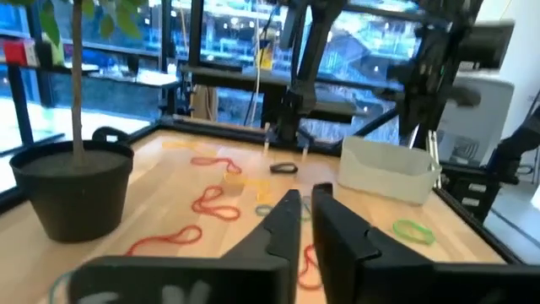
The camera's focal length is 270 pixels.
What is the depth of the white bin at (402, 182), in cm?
50.9
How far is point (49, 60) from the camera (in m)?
2.03
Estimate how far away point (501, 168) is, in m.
0.74
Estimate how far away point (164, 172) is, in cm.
52.9
